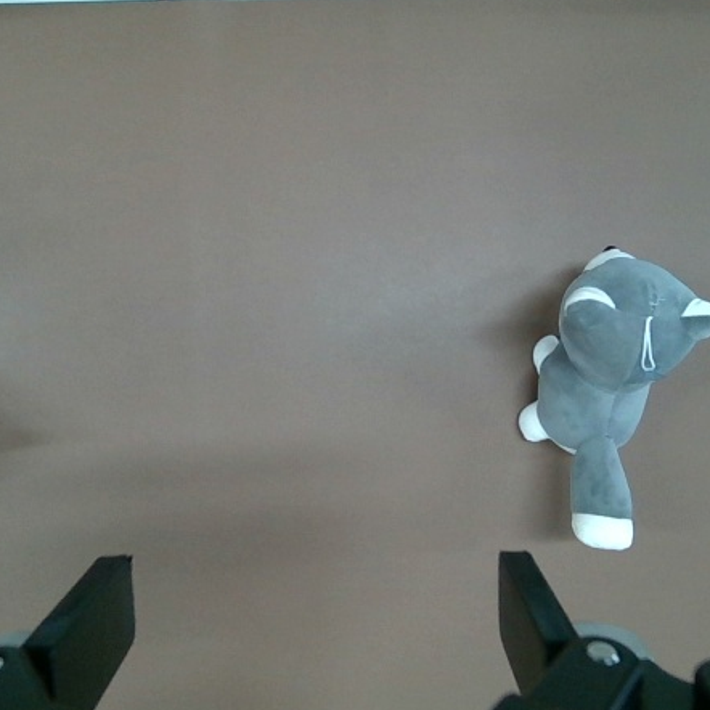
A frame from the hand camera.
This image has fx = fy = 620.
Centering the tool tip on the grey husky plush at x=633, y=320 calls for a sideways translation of 24.3 cm to the right.
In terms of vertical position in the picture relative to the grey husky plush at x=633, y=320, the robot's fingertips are further down.
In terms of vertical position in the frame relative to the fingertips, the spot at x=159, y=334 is further up.
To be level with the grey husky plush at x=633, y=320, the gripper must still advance 35.3 cm.
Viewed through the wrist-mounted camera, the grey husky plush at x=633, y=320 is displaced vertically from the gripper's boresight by 3.4 cm up.
